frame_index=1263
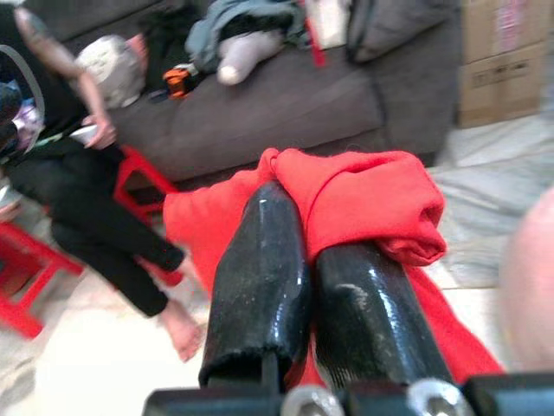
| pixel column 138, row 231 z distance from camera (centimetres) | 92 |
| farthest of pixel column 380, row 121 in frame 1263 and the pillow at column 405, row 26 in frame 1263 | pixel column 380, row 121 in frame 1263 |
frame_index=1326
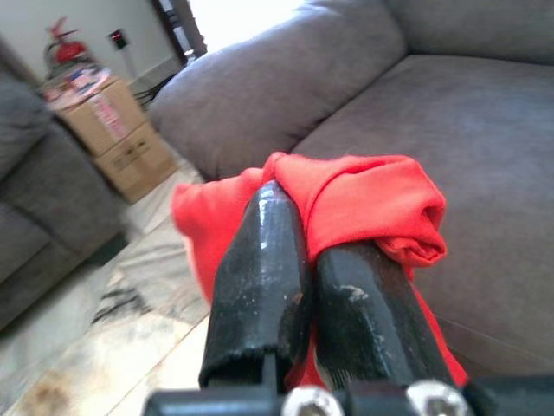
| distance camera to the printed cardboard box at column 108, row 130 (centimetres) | 119 |
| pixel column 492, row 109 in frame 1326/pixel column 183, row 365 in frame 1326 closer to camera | pixel column 492, row 109 in frame 1326 |
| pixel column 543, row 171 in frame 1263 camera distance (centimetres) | 95 |
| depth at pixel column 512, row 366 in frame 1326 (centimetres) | 37 |
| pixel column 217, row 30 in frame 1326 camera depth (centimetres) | 122 |
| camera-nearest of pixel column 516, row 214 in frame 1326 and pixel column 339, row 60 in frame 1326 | pixel column 516, row 214 in frame 1326 |
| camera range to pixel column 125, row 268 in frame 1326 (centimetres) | 116 |
